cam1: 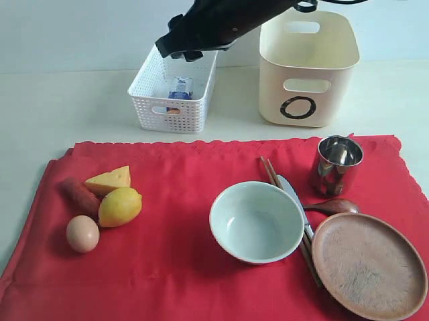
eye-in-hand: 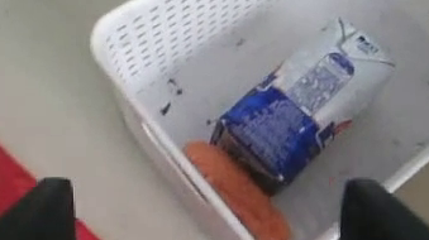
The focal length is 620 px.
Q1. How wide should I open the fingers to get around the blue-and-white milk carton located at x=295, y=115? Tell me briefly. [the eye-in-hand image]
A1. The width across the blue-and-white milk carton located at x=295, y=115 works out to 1.8 in.

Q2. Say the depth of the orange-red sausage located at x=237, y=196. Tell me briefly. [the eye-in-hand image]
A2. The distance between the lens and the orange-red sausage located at x=237, y=196 is 12.6 in.

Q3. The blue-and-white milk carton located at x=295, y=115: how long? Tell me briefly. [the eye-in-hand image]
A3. Physically, the blue-and-white milk carton located at x=295, y=115 is about 4.1 in in length.

